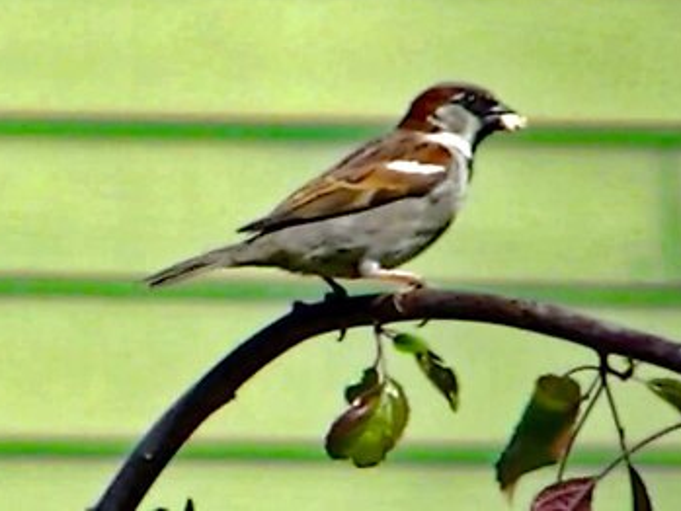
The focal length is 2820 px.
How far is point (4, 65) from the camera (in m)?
1.283
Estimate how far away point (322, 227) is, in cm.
109.0
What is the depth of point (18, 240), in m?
1.277
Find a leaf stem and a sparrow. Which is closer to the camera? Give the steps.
Leaf stem: pixel (656, 437), depth ≈ 89.9 cm
Sparrow: pixel (371, 199), depth ≈ 108.8 cm
Compare the depths: 89.9 < 108.8
Closer: leaf stem
